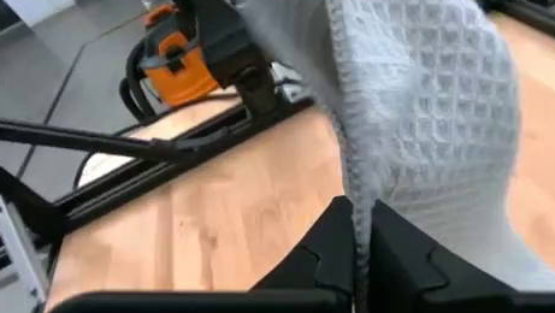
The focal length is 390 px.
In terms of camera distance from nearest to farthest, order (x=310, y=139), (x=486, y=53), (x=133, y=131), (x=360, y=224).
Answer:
(x=360, y=224), (x=486, y=53), (x=310, y=139), (x=133, y=131)

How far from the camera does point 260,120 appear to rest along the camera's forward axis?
0.57 metres

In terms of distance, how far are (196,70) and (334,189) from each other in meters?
1.77

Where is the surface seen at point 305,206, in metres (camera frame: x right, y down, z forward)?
(0.032, 0.056, 0.443)

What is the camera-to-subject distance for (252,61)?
501 millimetres

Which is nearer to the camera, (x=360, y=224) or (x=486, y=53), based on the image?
(x=360, y=224)

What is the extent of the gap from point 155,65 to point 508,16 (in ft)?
6.25

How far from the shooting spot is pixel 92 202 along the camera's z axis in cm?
61.1

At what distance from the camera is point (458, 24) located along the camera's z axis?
115 millimetres

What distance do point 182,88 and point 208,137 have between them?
5.312 feet

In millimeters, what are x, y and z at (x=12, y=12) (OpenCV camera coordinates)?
(-3253, -1781, 5045)

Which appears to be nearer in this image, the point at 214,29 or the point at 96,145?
the point at 214,29

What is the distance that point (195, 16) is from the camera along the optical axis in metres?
0.47

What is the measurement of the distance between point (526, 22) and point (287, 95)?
338 mm

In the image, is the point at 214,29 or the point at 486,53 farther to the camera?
the point at 214,29

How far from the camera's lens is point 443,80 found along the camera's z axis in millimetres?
120

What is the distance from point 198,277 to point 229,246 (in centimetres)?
4.6

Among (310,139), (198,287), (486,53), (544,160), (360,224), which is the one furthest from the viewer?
(310,139)

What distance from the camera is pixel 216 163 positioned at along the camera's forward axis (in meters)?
0.57

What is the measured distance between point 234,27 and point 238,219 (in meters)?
0.23

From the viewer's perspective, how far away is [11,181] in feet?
1.80

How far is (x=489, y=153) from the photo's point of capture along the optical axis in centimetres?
12.9

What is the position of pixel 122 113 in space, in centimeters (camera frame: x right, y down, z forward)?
(-105.2, -29.4, 275.9)
